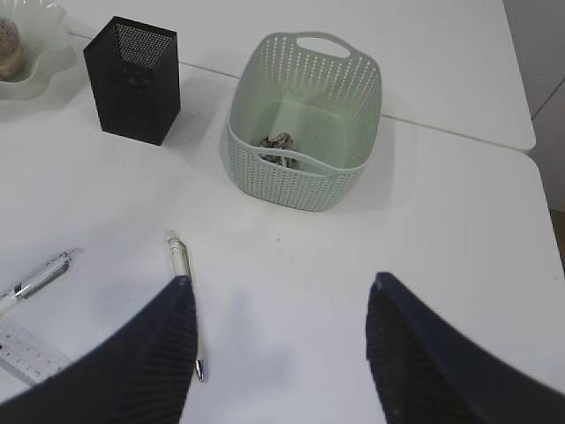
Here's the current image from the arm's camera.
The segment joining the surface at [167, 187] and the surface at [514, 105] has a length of 0.525m.
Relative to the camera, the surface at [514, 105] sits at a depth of 0.660m.
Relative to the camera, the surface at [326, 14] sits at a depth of 0.742m.
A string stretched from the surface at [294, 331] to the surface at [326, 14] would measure 0.555m.
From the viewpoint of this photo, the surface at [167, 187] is 0.477m away.
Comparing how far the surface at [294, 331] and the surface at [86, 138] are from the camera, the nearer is the surface at [294, 331].
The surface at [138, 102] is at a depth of 0.466m.
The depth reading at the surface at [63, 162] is 0.477m.
